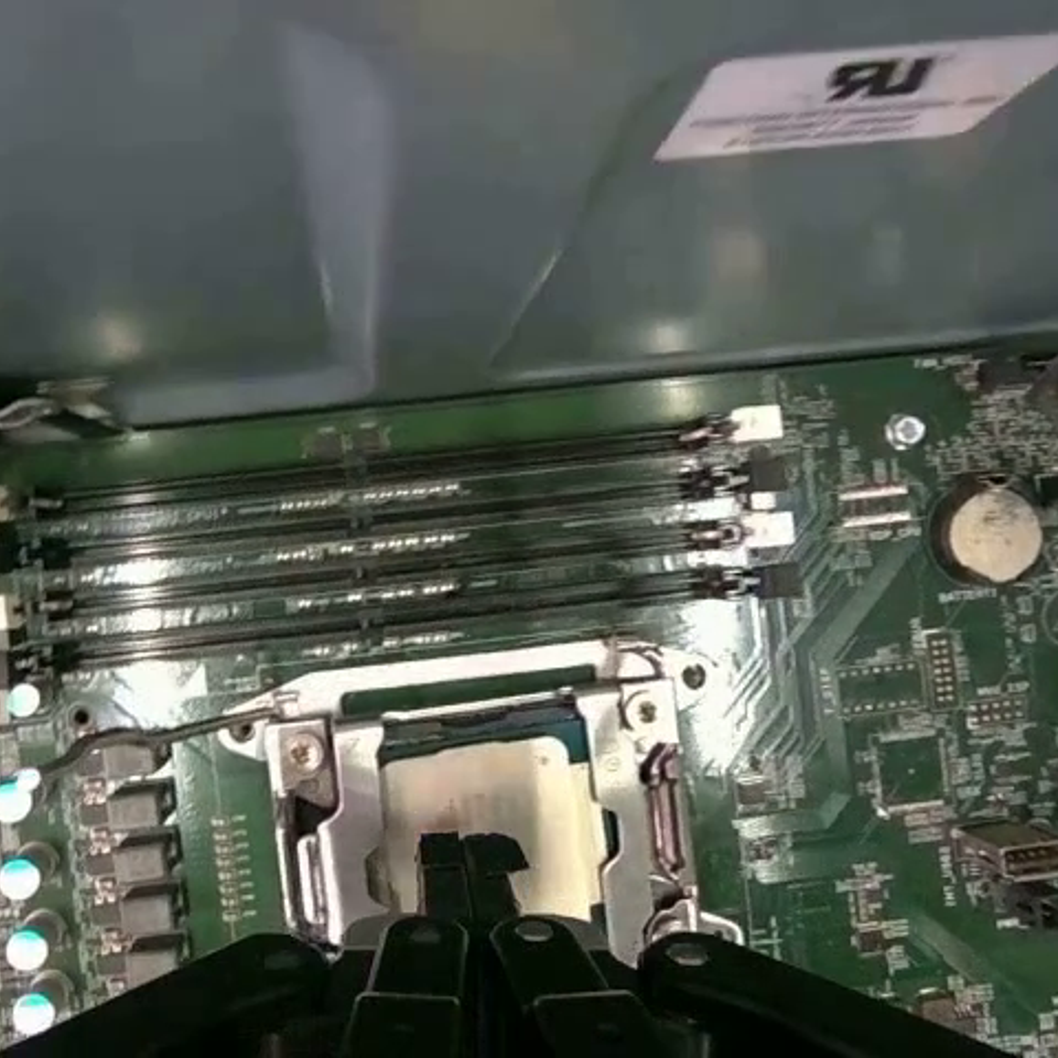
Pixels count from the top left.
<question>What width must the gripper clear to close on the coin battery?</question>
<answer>Looks like 22 millimeters.</answer>
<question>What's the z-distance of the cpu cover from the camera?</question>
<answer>The camera is 172 millimeters from the cpu cover.</answer>
